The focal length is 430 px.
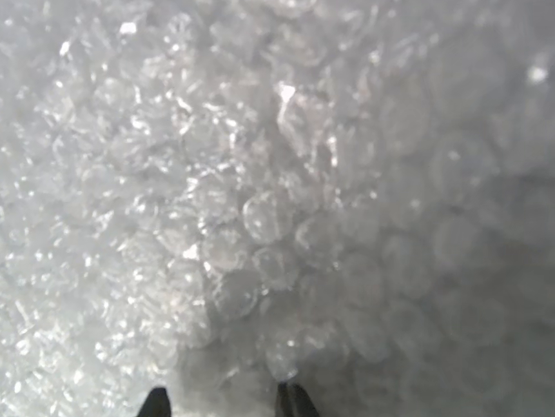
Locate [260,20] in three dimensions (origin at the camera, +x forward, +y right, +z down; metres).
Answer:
(0.078, -0.004, -0.033)

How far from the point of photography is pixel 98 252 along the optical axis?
0.351 feet

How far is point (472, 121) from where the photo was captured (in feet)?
0.252

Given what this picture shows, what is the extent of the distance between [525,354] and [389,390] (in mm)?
26

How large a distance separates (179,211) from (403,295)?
49mm

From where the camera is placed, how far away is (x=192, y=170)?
92mm

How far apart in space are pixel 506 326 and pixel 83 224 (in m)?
0.093

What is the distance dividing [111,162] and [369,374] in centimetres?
7.0

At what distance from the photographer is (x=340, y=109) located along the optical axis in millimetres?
81

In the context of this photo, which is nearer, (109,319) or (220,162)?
(220,162)

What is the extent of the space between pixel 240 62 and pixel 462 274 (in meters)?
0.056

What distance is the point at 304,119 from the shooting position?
0.083 meters

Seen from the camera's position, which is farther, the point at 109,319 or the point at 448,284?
the point at 109,319

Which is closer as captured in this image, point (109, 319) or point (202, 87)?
point (202, 87)

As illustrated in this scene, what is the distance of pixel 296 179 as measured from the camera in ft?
0.285

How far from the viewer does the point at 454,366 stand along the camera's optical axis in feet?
0.297

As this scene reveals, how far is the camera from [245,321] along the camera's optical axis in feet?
0.320

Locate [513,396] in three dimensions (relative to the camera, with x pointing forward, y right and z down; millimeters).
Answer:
(87, 43, 31)

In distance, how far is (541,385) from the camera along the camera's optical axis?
0.085 metres

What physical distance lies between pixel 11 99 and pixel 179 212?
5.2cm

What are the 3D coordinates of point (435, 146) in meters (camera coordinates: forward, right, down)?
(0.079, 0.028, -0.011)
